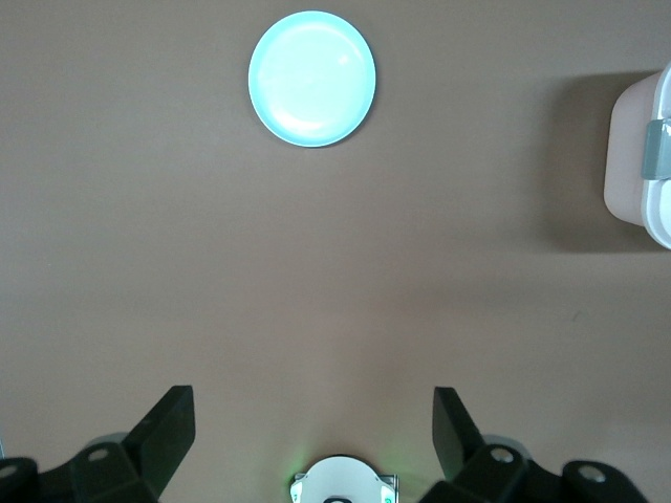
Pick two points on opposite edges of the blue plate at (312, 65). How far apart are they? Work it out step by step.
Real size: about 18.4 cm
Opposite edges: (249, 79), (374, 79)
Apparent size = 374 - 249 = 125 px
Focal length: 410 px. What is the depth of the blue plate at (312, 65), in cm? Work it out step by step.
Distance = focal length * real size / apparent size = 410 * 18.4 / 125 = 60.4 cm
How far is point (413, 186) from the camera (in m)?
0.621
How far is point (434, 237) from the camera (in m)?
0.635
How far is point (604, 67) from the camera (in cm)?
56.8
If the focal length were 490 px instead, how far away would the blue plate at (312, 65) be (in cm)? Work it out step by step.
Distance = focal length * real size / apparent size = 490 * 18.4 / 125 = 72.1 cm
